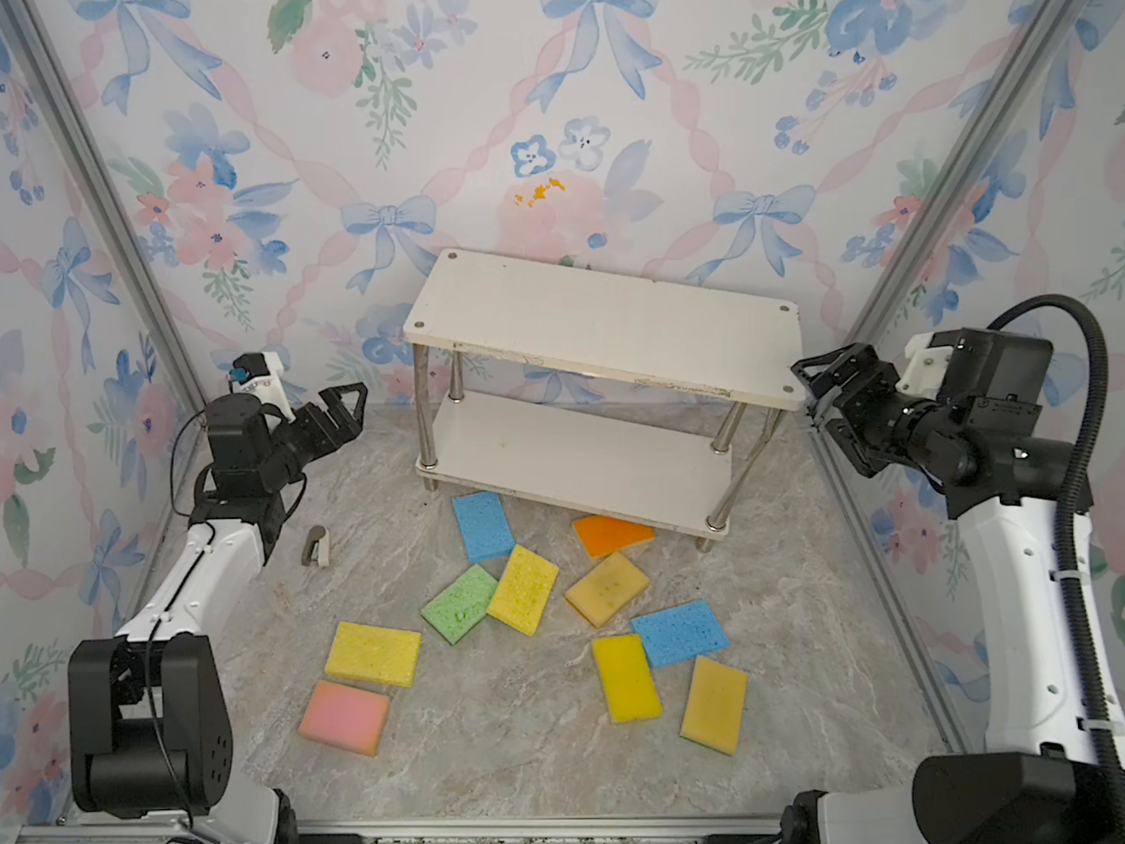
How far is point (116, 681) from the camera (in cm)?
44.8
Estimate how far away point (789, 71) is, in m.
0.827
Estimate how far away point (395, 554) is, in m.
1.034
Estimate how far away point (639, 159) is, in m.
0.916
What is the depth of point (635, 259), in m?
1.031
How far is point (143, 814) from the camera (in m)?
0.459
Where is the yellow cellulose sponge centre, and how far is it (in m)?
(520, 597), 0.957 m
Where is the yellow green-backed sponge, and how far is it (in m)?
(714, 718), 0.853 m
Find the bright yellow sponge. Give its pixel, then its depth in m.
(626, 667), 0.909 m
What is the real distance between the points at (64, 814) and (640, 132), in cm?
118.3
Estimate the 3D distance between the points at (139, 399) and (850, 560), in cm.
118.1
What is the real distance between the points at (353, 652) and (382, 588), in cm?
11.6
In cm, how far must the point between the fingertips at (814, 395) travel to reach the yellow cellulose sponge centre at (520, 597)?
47.2
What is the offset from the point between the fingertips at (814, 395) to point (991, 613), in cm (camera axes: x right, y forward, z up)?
-1.3, -26.9, -19.1
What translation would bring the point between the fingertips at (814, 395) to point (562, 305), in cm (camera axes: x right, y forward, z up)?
-26.6, 14.0, 13.8
